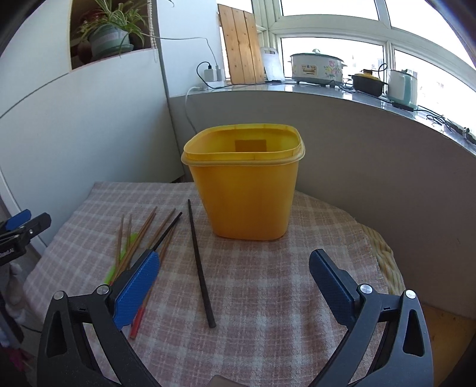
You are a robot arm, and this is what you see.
[request] Using a camera-centered coordinate system with x forward, y left, z up, where is the rice cooker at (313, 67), in centimeters?
[reply] (56.4, -32.4, 53.8)
